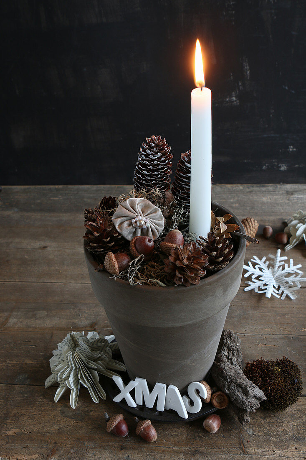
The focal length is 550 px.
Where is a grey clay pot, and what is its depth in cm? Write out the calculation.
Pixel: (169, 320)
Opposite edges: (118, 343), (238, 287)
Apparent size = √((238 − 118)² + (343 − 287)²) = 132 px
True size ≈ 13.2 cm
Depth = focal length × true size ÷ apparent size = 550 × 13.2 ÷ 132 = 55.0 cm
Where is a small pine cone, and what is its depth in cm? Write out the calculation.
Pixel: (183, 180)
Opposite edges: (181, 205), (185, 152)
Apparent size = √((185 − 181)² + (205 − 152)²) = 53 px
True size ≈ 6.3 cm
Depth = focal length × true size ÷ apparent size = 550 × 6.3 ÷ 53 = 65.4 cm
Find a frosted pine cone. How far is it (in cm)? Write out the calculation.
Pixel: (153, 165)
Opposite edges: (150, 188), (158, 136)
Apparent size = √((158 − 150)² + (188 − 136)²) = 53 px
True size ≈ 6.2 cm
Depth = focal length × true size ÷ apparent size = 550 × 6.2 ÷ 53 = 64.3 cm
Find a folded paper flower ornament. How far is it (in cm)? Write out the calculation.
Pixel: (82, 365)
Opposite edges: (54, 396), (113, 336)
Apparent size = √((113 − 54)² + (396 − 336)²) = 84 px
True size ≈ 10.0 cm
Depth = focal length × true size ÷ apparent size = 550 × 10.0 ÷ 84 = 65.5 cm
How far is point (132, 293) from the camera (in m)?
0.523
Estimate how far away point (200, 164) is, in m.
0.540
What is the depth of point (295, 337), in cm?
71.3
